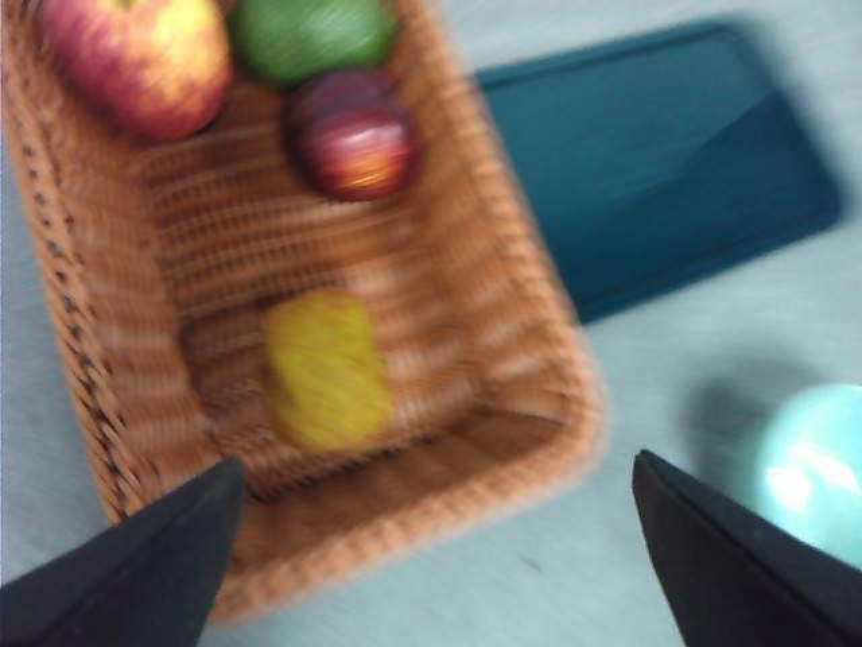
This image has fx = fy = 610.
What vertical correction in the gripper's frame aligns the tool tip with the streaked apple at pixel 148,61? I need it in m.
Up: 0.08 meters.
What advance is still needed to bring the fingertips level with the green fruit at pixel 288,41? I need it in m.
0.21 meters.
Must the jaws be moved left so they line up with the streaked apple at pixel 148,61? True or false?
True.
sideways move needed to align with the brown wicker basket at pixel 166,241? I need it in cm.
Left: 13 centimeters.
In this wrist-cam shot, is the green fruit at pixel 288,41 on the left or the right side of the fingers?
Left.
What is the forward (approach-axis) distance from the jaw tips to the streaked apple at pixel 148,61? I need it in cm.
17 centimeters.
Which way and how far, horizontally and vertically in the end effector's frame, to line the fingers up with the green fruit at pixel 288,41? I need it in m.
Left: 0.07 meters and up: 0.09 meters.
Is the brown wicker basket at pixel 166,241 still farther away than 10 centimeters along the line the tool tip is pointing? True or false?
True.
